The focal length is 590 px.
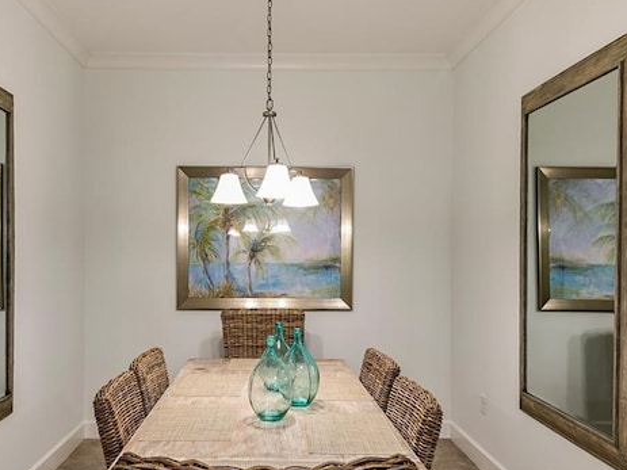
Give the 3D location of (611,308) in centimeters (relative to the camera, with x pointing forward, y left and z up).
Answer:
(230, -113, -28)

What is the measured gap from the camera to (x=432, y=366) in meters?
4.24

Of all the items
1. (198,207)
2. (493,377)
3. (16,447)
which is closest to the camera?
(16,447)

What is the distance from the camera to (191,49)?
3984 millimetres

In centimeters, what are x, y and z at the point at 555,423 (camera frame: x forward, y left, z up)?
(268, -108, -84)

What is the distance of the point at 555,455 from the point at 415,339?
5.23 ft

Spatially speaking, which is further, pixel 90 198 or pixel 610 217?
pixel 90 198

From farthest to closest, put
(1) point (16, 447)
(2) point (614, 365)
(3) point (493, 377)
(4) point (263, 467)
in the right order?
(3) point (493, 377), (1) point (16, 447), (2) point (614, 365), (4) point (263, 467)

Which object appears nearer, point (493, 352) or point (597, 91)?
point (597, 91)

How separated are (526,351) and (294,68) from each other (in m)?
2.43

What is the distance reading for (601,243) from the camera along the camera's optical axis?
236 cm

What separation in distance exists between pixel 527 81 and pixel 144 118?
2.51m

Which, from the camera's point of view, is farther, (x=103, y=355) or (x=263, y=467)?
(x=103, y=355)

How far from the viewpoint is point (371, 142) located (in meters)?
4.24

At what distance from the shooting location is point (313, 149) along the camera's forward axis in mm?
4195

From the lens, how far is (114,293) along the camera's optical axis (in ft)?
13.3

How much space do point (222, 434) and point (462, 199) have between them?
2.66 m

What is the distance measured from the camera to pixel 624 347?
2204 millimetres

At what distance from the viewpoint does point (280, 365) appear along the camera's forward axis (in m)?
2.08

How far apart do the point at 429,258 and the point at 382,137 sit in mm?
925

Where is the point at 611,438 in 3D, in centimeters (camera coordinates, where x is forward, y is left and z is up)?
(227, -112, -77)

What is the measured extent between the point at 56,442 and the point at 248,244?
69.8 inches

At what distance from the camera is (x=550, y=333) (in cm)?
277
